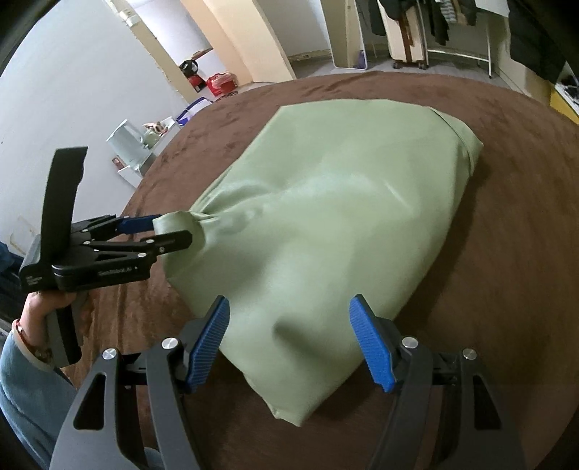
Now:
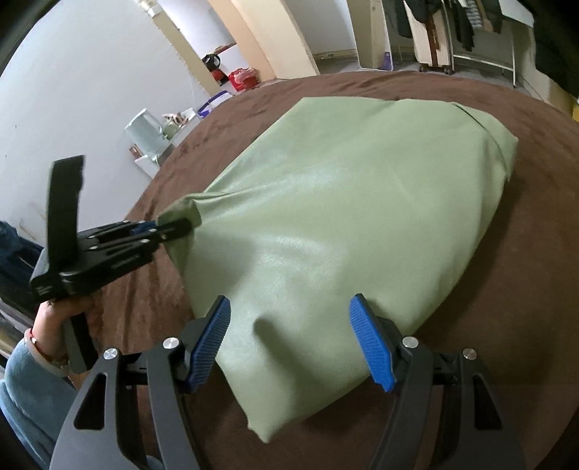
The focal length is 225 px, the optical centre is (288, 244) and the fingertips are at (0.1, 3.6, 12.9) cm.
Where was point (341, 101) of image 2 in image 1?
[316, 107]
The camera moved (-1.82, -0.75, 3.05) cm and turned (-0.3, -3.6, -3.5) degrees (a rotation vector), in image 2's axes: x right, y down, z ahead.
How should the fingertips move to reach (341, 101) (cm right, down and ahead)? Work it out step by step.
Same point in image 1: (316, 107)
Lens distortion: too large to triangulate
Estimated depth ≈ 22.2 cm
Right of the camera ≈ 6.2 cm
Down from the camera ≈ -16.9 cm
Offset = (right, down, depth) − fingertips = (6.2, -16.9, 22.2) − (0.1, 3.6, 12.9) = (6.1, -20.5, 9.3) cm
Between the fingers? no
